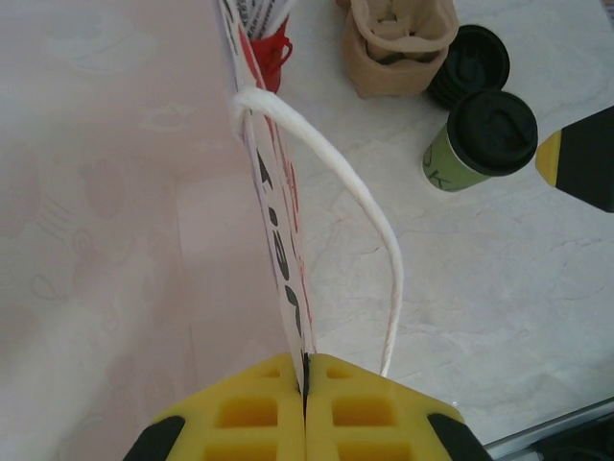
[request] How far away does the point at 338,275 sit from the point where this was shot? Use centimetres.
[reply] 42.9 centimetres
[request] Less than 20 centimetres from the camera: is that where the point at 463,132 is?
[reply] no
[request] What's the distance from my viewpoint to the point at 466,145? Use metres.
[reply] 0.352 metres
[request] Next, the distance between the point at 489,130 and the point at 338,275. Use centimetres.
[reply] 21.2 centimetres
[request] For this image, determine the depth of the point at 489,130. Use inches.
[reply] 13.7 inches
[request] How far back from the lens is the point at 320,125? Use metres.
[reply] 0.466 metres
